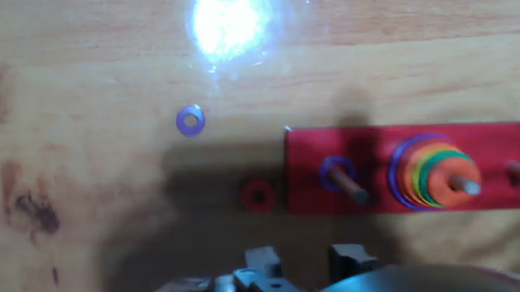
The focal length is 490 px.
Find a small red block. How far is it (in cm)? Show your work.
Location: (258, 194)
Opposite edges: (242, 195), (276, 195)
Size in the image = 276 - 242 = 34 px
True size ≈ 2.3 cm
Depth = focal length × true size / size in the image = 490 × 2.3 / 34 = 33.1 cm
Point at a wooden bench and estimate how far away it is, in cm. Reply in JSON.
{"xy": [26, 80], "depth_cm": 32.4}
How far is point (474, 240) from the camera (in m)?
0.35
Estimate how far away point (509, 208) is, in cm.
33.8
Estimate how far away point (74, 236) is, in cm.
34.3
